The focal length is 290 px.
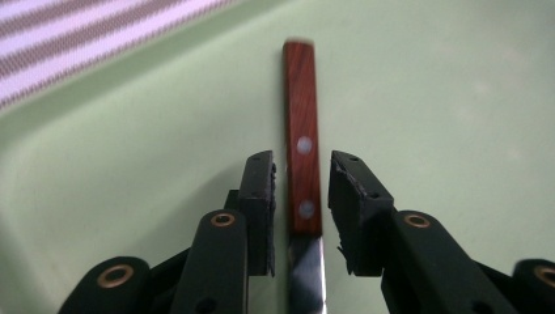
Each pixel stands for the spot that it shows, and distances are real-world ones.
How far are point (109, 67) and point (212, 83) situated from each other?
0.046 metres

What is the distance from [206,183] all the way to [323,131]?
0.061m

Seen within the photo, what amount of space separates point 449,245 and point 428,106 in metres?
0.115

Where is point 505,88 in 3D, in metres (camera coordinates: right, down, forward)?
(0.138, -0.042, 0.171)

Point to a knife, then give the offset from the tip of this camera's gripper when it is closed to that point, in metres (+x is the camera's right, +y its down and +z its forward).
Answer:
(301,162), offset (-0.001, -0.005, -0.013)

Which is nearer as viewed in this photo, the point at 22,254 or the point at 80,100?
the point at 22,254

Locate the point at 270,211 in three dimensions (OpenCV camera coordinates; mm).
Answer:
(-2, 15, 79)

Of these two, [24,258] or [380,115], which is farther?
[380,115]

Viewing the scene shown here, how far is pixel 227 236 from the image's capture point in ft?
0.210

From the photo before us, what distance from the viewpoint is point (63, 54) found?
0.452 ft

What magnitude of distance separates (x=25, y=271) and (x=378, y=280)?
0.416 ft

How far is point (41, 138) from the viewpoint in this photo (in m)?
0.116

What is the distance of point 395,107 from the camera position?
151 mm

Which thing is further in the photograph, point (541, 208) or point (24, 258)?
point (541, 208)

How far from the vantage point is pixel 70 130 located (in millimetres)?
119

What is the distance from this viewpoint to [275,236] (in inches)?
3.78

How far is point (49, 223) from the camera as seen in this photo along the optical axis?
0.340 feet

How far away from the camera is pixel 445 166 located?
0.461 feet
